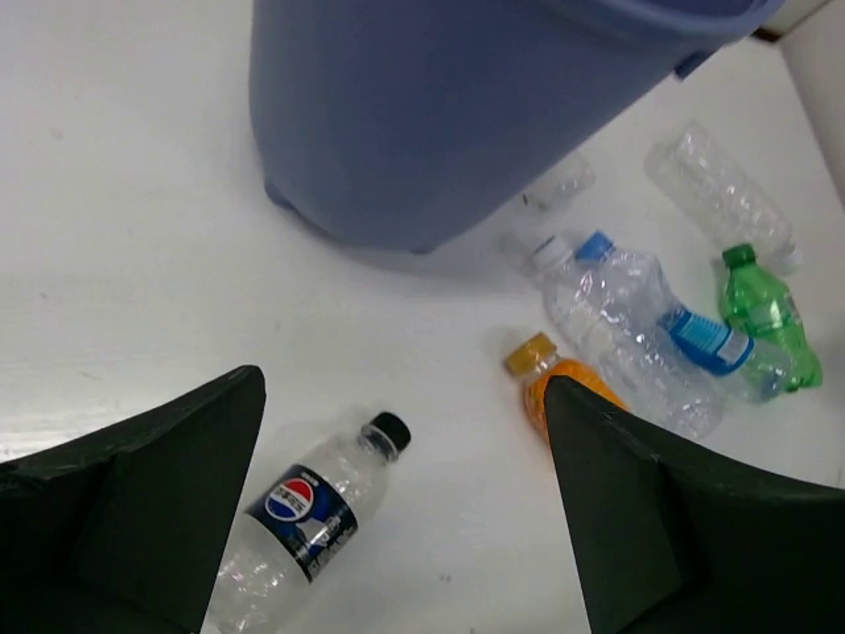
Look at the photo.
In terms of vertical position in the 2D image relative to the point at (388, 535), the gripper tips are further up.
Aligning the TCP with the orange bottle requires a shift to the right.
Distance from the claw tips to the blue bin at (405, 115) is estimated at 0.146 m.
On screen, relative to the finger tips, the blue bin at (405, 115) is higher.
